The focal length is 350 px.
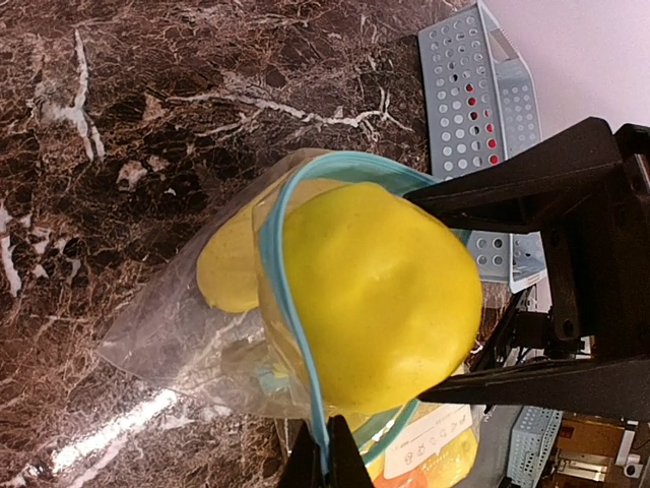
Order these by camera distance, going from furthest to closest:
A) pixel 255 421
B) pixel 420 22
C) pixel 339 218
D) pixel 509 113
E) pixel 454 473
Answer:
pixel 509 113 > pixel 420 22 > pixel 454 473 > pixel 255 421 > pixel 339 218

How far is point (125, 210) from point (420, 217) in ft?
0.431

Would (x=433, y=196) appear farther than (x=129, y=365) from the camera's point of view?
No

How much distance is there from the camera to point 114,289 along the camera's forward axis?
14.4 cm

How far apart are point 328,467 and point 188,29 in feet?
0.695

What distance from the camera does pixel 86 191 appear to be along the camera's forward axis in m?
0.135

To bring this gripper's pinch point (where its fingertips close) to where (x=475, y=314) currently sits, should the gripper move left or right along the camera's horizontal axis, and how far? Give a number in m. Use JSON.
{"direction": "right", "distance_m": 0.044}

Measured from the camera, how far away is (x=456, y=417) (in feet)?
0.752

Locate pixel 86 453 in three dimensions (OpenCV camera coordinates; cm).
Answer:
(-11.5, 10.4, 12.6)

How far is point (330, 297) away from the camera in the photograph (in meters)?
0.088

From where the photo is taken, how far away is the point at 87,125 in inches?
5.23

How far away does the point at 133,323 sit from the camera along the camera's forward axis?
5.88 inches

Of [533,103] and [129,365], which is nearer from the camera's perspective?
[129,365]

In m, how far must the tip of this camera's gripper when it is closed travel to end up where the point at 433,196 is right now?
0.079

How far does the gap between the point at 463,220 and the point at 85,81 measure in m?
0.181

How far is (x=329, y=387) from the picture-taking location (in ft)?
0.295

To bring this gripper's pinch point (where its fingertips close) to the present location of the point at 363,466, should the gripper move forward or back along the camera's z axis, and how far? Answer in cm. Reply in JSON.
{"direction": "back", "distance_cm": 2.7}

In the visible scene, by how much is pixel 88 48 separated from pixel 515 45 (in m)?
0.687

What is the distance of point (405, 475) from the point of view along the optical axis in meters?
0.190

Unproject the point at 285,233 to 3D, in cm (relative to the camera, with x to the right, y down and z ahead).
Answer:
(-0.9, -0.3, 9.9)

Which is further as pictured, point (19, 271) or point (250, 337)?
point (250, 337)

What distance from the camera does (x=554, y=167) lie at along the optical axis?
0.090 meters

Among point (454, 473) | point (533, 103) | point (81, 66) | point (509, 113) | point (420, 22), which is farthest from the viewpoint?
point (509, 113)

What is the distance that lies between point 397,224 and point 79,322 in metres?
0.143

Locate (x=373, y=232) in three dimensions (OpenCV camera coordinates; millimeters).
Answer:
(15, -3, 91)

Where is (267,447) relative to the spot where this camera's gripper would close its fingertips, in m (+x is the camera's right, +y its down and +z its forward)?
(-0.034, 0.079, 0.109)

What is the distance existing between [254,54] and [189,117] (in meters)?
0.065
